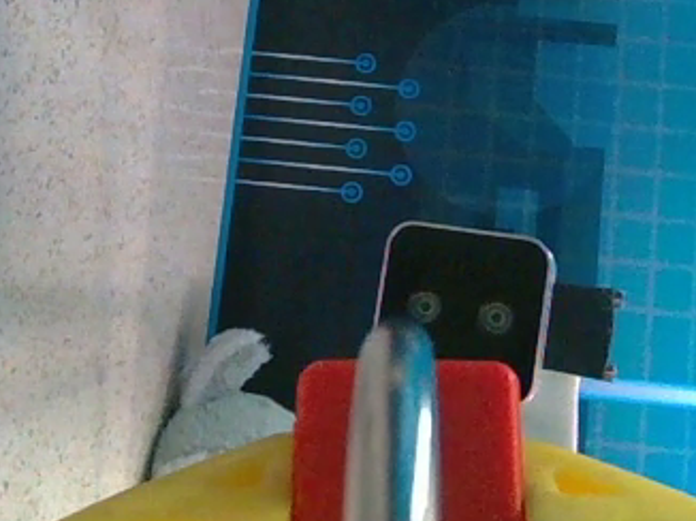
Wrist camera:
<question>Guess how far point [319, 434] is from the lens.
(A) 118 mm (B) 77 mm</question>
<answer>B</answer>
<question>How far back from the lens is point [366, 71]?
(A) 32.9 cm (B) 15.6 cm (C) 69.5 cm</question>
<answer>C</answer>
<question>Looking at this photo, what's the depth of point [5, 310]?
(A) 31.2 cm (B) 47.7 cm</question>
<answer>A</answer>
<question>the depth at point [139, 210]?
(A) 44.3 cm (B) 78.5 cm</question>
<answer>A</answer>
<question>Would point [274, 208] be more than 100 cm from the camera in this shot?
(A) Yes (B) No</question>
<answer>B</answer>
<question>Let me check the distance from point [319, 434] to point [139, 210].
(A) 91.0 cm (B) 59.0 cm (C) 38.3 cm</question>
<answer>C</answer>
